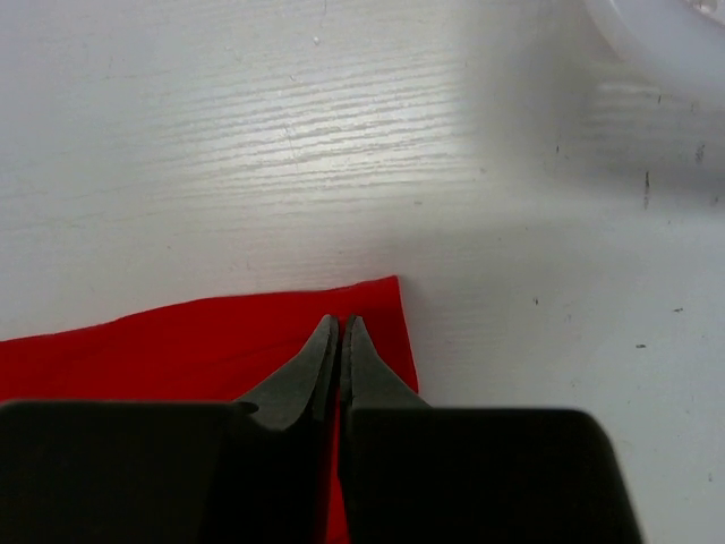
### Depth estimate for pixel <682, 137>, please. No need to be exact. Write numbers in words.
Eighteen centimetres.

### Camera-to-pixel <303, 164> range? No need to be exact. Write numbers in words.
Nineteen centimetres.

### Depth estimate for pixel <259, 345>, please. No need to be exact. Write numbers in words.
Twenty-one centimetres.

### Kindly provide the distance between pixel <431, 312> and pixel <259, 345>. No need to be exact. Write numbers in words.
Eight centimetres.

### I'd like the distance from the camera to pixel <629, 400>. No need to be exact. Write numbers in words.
Twenty centimetres.

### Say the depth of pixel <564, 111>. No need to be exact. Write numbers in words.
Eighteen centimetres.

